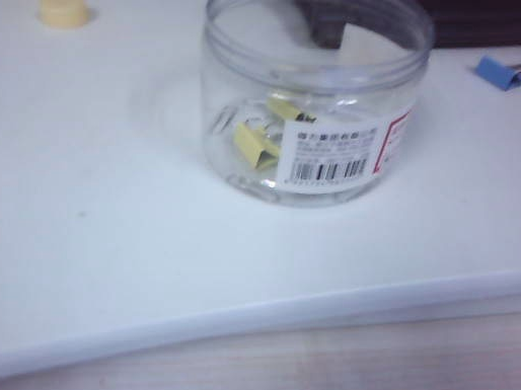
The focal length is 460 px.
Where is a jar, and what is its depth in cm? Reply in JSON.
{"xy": [310, 81], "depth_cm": 17.4}
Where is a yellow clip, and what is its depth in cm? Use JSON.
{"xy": [261, 152], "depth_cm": 20.1}
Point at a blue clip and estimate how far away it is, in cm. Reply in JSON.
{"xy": [504, 76], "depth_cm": 28.9}
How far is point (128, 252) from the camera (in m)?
0.197
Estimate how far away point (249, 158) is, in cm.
20.8
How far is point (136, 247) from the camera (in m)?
0.199
